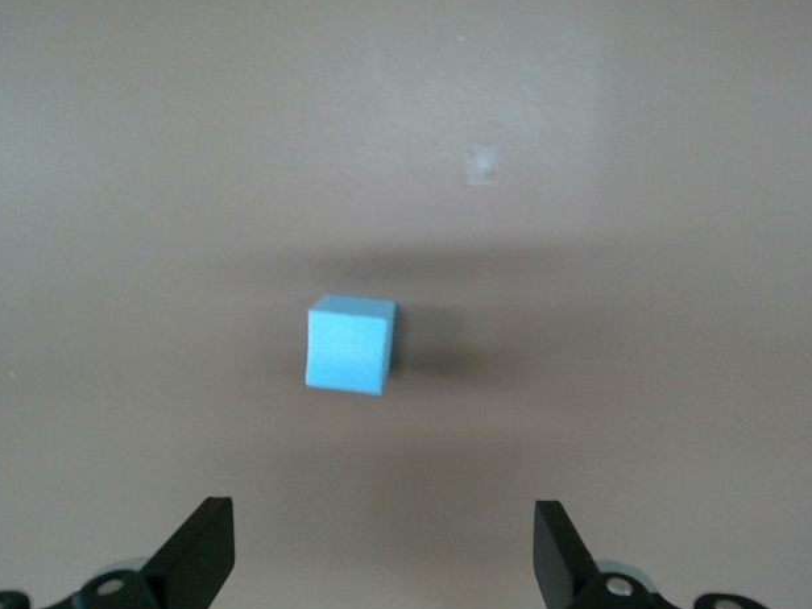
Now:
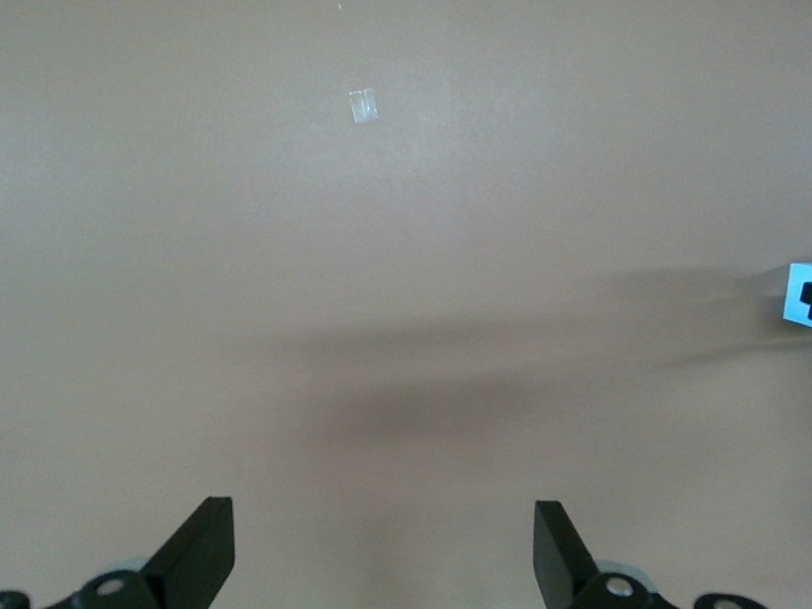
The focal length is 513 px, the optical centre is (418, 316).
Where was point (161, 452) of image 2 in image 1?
hidden
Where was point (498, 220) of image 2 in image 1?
[636, 310]
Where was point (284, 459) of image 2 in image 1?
[355, 554]
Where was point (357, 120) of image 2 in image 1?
[471, 181]
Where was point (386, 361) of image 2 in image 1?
[483, 460]
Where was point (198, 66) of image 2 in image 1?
[279, 107]
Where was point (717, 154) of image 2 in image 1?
out of view
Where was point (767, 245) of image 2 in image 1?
out of view
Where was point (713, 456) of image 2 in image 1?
out of view
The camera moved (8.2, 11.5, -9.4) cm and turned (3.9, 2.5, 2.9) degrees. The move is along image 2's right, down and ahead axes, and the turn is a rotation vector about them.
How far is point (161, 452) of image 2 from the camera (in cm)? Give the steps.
Match in image 1: hidden, so can't triangulate
Depth by eye ≈ 59.3 cm
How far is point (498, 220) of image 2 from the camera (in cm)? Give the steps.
Match in image 1: (636, 310)
Lens distortion: small
Corrected for the turn = (636, 310) rotated by (-3.9, -2.5, -2.9) degrees = (611, 334)
Parallax in y = 334 - 220 = 114 px
Pixels from centre = 334 - 316 = 18 px
Depth = (focal length * move down - pixels from centre * move ahead) / parallax = (513 * 11.5 - 18 * (-9.4)) / 114 = (5899.5 - (-169.2)) / 114 = 6068.7 / 114 = 53.2 cm
